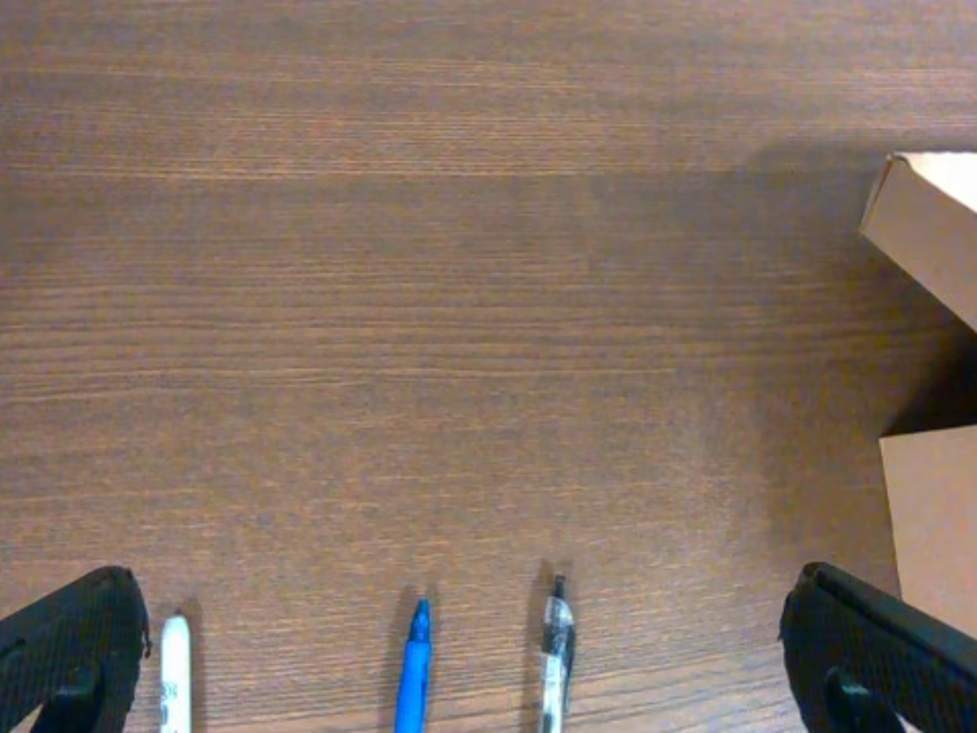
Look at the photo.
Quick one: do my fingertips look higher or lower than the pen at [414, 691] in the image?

Higher.

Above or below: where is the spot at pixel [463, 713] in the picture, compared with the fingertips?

Below.

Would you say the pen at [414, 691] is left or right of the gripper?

Left.

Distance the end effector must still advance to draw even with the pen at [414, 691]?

118 mm.

